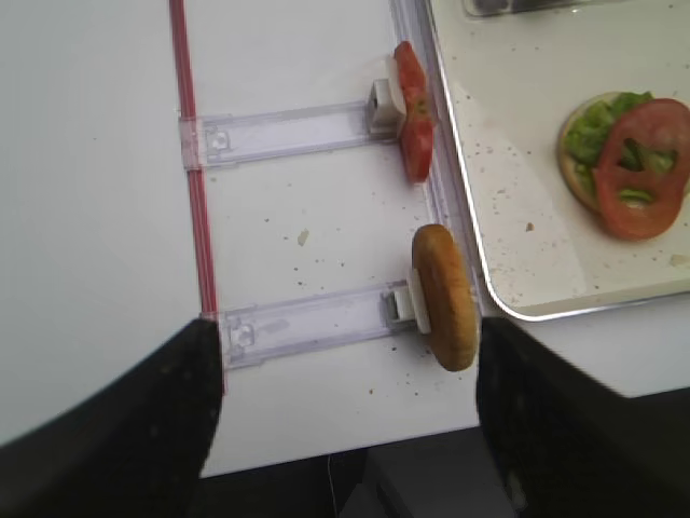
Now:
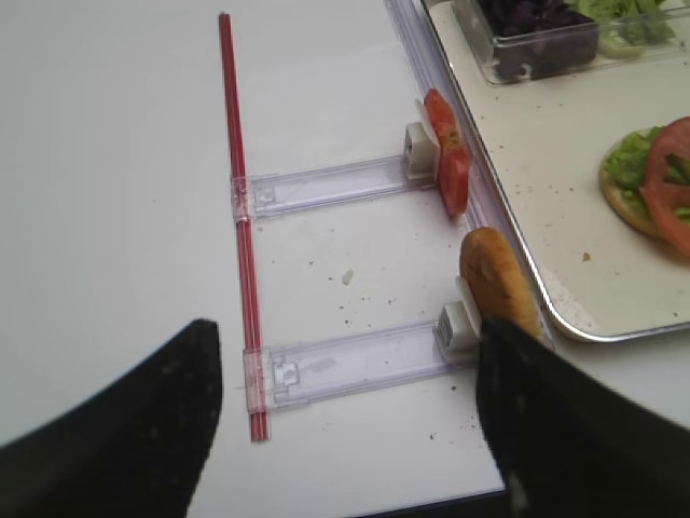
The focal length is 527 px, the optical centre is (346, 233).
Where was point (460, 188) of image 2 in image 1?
[423, 164]
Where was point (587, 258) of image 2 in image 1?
[530, 228]
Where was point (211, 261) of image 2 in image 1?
[163, 213]
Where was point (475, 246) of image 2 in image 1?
[429, 250]
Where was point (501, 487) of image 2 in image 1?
[426, 436]
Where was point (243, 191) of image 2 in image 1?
[193, 134]
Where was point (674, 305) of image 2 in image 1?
[598, 279]
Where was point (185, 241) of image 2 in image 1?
[134, 188]
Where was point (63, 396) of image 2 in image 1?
[24, 349]
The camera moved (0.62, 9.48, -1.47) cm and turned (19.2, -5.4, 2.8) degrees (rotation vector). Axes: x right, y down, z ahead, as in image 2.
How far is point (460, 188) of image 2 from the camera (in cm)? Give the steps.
In image 1: (423, 164)
Lens distortion: small
Without the rotation = (423, 164) rotated by (-19.2, 5.4, -2.8) degrees = (477, 338)
Shift in y = 338 − 188 = 150 px
Pixels from centre = 338 − 233 = 105 px
Depth = (focal length × move down − pixels from centre × move ahead) / shift = (527 × 9.48 − 105 × (-1.47)) / 150 = (4995.96 − (-154.35)) / 150 = 5150.31 / 150 = 34.3 cm
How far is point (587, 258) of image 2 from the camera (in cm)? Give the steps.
In image 1: (530, 228)
Lens distortion: small
Without the rotation = (530, 228) rotated by (-19.2, 5.4, -2.8) degrees = (604, 403)
Shift in y = 403 − 258 = 145 px
Pixels from centre = 403 − 233 = 170 px
Depth = (focal length × move down − pixels from centre × move ahead) / shift = (527 × 9.48 − 170 × (-1.47)) / 145 = (4995.96 − (-249.9)) / 145 = 5245.86 / 145 = 36.2 cm
